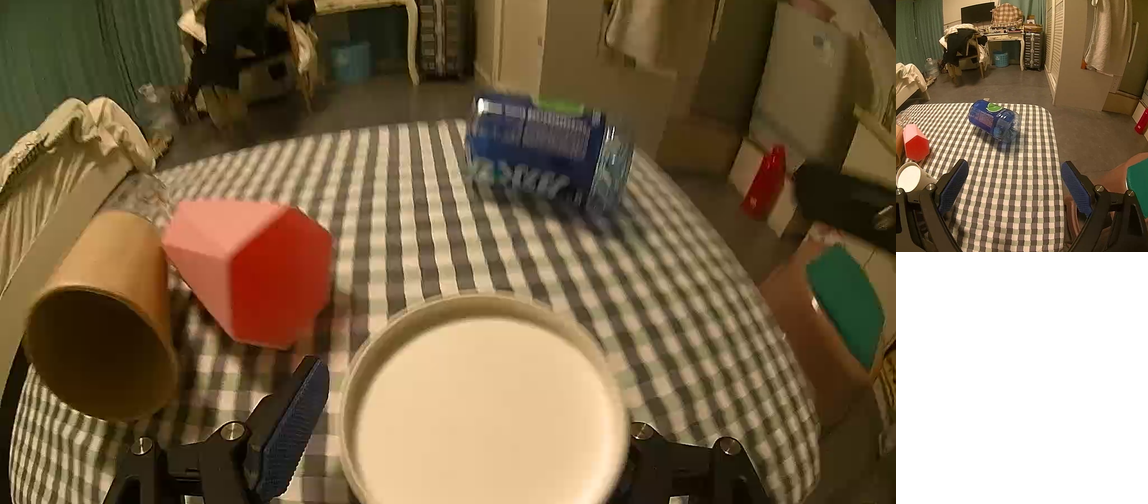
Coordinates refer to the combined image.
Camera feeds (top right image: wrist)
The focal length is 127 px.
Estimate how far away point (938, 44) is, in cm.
224.5
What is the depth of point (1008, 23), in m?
1.74
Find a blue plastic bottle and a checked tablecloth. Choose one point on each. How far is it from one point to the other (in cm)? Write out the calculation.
Blue plastic bottle: pixel (995, 121), depth: about 24.4 cm
Checked tablecloth: pixel (1007, 194), depth: about 19.4 cm
Offset across the image: about 12.8 cm
Depth offset = 24.4 - 19.4 = 5.0 cm
Total distance = sqrt(offset across the image^2 + depth offset^2) = sqrt(12.8^2 + 5.0^2) = 13.7 cm
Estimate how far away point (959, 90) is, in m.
1.64
